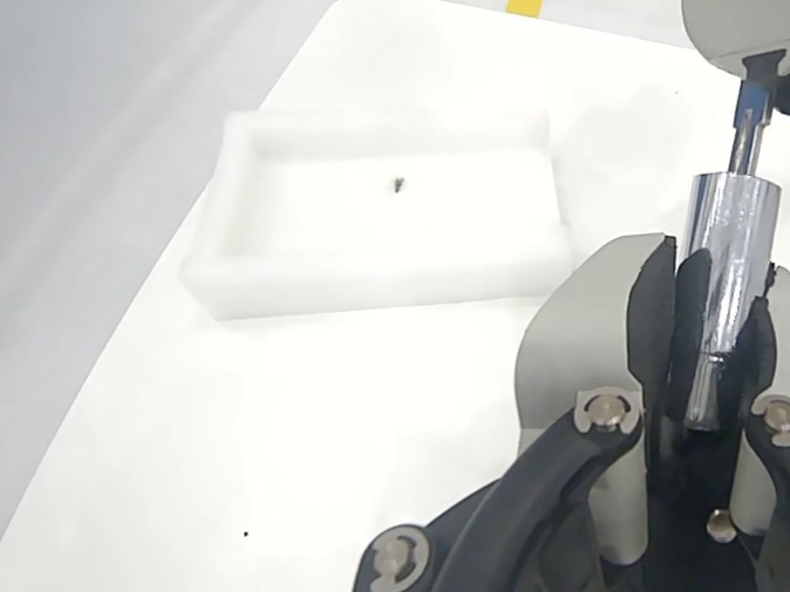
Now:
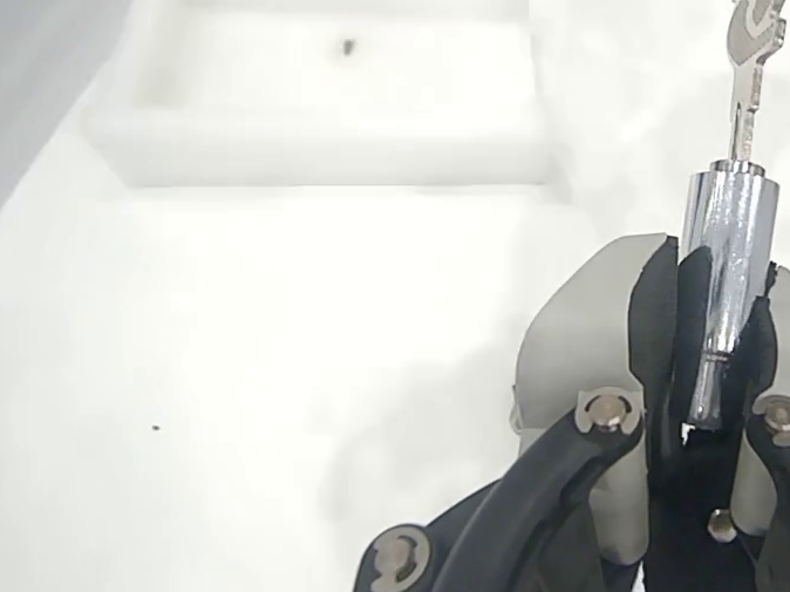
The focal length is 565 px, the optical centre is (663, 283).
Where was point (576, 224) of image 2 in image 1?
hidden
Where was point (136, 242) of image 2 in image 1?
[224, 368]
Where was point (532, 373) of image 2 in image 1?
on the gripper
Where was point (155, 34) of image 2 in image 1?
[235, 188]
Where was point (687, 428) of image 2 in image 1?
moved
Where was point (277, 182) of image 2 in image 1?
[340, 308]
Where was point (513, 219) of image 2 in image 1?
hidden
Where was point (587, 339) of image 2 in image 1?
moved
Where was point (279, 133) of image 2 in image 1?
[344, 270]
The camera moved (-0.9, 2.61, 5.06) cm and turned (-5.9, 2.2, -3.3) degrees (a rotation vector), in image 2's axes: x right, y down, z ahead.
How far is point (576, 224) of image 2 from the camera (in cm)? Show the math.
Same point in image 1: hidden, so can't triangulate
Depth by eye: about 38.4 cm
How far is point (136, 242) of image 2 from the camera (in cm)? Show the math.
Same point in image 1: (224, 368)
Lens distortion: too large to triangulate
Depth by eye: about 30.4 cm
